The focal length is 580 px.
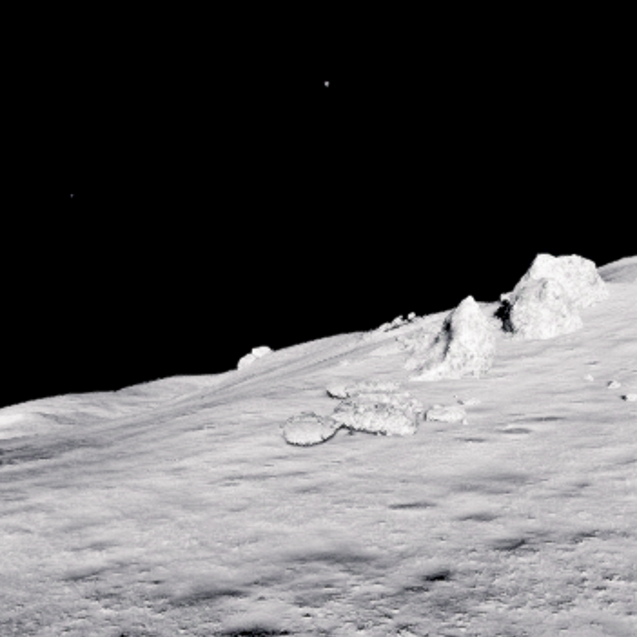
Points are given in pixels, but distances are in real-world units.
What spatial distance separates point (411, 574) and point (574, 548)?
2190mm

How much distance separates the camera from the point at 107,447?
1702 centimetres

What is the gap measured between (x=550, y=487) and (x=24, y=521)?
9351mm

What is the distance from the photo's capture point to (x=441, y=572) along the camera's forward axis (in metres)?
7.11

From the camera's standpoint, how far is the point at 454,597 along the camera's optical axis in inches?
254

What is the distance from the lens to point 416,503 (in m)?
9.59

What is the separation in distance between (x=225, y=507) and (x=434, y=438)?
5.18 meters

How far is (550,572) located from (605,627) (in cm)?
121

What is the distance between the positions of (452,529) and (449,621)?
253 cm

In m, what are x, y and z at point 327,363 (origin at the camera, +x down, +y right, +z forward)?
(1.99, 0.40, 24.54)

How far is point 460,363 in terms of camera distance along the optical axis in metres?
18.4

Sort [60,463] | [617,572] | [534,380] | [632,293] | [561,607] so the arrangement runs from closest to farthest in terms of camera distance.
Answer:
[561,607]
[617,572]
[60,463]
[534,380]
[632,293]

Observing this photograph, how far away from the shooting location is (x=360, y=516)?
9240 millimetres

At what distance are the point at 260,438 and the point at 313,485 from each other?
12.4ft

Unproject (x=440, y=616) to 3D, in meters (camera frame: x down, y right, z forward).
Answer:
(3.15, 1.28, 6.09)

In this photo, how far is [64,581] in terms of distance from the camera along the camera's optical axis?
7897mm

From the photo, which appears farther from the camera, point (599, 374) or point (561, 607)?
point (599, 374)

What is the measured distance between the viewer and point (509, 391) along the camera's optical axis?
16.5 metres

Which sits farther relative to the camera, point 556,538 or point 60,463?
point 60,463

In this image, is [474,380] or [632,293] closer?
[474,380]

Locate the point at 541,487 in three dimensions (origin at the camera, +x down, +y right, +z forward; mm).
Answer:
(2902, 3805, 9849)

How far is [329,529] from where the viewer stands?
348 inches

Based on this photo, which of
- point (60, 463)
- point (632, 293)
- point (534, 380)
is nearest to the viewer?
point (60, 463)
